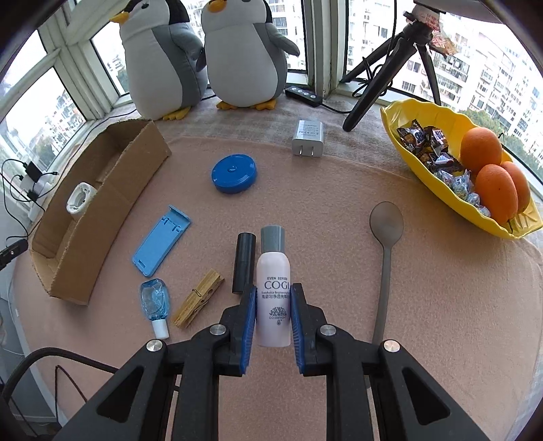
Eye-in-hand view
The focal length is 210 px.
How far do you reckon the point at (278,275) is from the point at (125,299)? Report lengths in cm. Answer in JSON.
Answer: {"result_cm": 17.8}
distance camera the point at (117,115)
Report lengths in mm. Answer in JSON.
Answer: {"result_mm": 418}
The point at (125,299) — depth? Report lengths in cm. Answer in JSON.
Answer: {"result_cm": 17.8}
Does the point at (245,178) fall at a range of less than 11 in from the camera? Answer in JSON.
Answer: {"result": true}
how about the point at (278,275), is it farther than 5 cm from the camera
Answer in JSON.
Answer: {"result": true}
